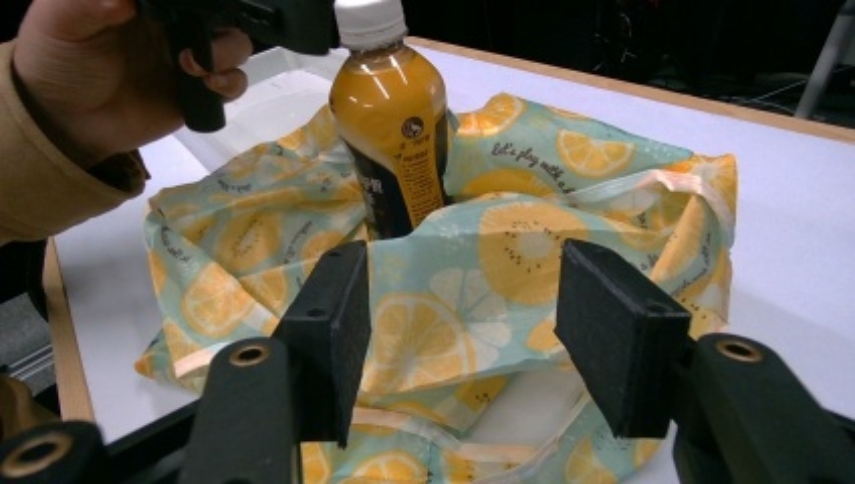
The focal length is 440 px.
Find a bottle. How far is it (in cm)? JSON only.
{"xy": [388, 93], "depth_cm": 20.3}
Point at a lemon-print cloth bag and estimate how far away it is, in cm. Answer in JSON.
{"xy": [557, 178], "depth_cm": 20.7}
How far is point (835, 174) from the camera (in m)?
0.310
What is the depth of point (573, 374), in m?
0.230
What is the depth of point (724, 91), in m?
1.719
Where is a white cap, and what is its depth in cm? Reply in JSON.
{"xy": [359, 23], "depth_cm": 19.3}
